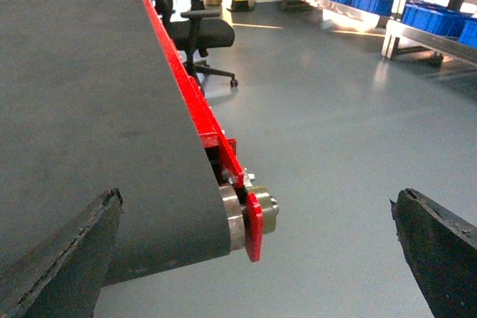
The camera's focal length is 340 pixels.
The straight-line distance between the gripper tips and the conveyor belt seen at (x=249, y=221) is 33.7 cm.
